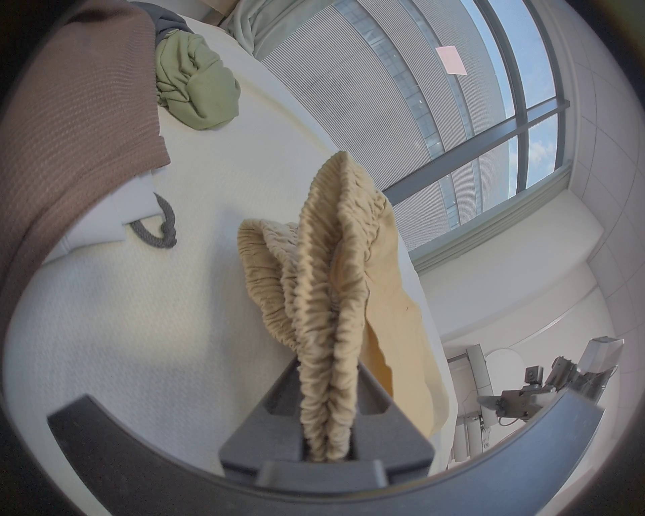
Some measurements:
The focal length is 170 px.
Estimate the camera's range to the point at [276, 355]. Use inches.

3.4 inches.

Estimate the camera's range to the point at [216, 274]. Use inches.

3.1 inches.

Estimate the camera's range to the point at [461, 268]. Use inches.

65.2 inches.

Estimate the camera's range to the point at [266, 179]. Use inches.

5.8 inches.

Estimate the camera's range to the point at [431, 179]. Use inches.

44.6 inches.

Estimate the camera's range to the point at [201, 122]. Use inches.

3.8 inches.

